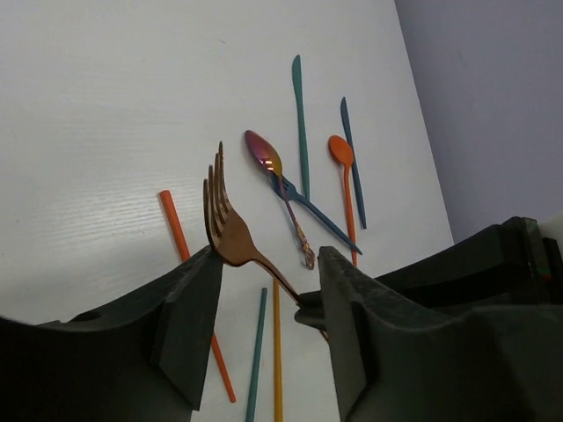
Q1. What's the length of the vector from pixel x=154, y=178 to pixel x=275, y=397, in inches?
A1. I'd say 9.0 inches.

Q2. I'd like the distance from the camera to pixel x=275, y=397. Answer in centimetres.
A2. Somewhere near 32.3 centimetres.

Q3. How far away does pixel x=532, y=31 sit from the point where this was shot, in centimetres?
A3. It's 58.0 centimetres away.

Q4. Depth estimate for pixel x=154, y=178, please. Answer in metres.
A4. 0.276 metres from the camera.

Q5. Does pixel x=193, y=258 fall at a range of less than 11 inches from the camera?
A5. yes

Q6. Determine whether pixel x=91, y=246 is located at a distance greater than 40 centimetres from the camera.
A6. no

